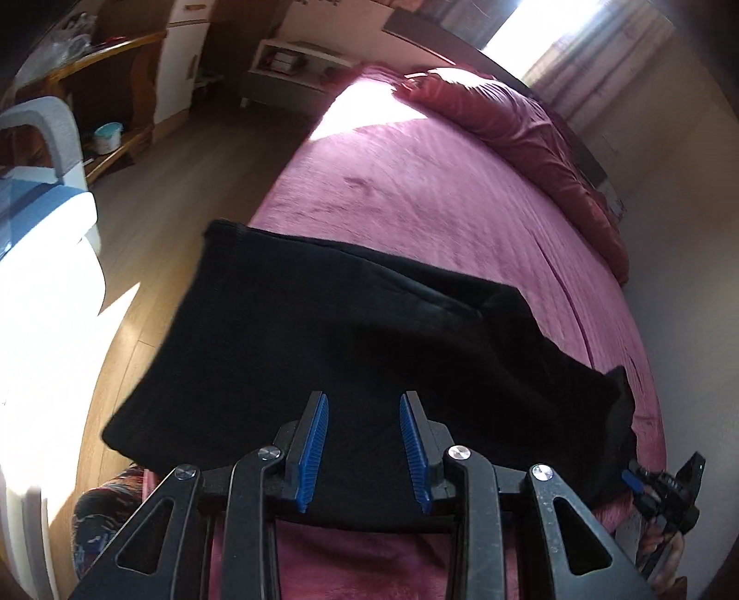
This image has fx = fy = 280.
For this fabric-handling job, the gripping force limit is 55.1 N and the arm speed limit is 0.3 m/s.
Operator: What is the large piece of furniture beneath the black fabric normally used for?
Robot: It is normally used for sleeping or resting.
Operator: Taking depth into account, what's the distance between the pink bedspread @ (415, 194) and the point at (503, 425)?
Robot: 12.3 inches
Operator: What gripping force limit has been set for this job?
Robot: The gripping force limit is 55.1 N.
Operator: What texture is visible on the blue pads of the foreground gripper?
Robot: The blue pads have a ridged texture.
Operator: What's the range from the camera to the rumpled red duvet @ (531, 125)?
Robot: 31.5 inches
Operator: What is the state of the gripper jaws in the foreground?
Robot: Open, with nothing gripped
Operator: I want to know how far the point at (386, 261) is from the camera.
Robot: 9.4 inches
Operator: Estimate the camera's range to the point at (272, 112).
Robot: 46.8 inches
